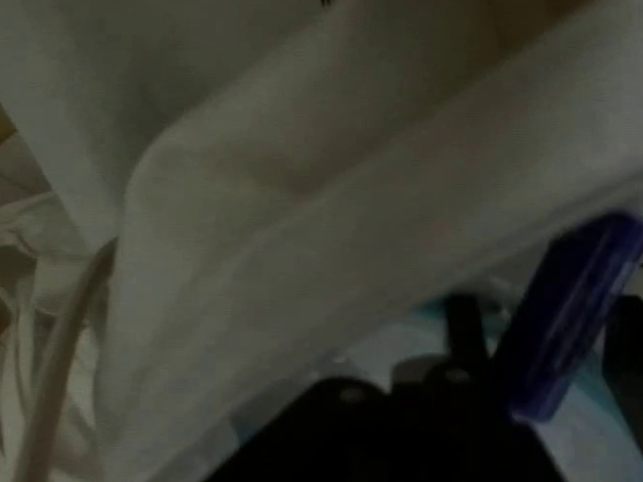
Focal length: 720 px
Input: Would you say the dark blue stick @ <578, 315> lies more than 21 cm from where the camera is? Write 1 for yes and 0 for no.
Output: 0
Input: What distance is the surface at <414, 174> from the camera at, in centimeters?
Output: 9.0
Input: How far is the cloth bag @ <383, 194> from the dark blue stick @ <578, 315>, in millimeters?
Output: 71
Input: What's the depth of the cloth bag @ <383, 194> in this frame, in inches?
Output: 3.7
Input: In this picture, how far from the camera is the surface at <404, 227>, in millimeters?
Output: 86
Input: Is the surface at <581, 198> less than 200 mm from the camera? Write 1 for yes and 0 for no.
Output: 1
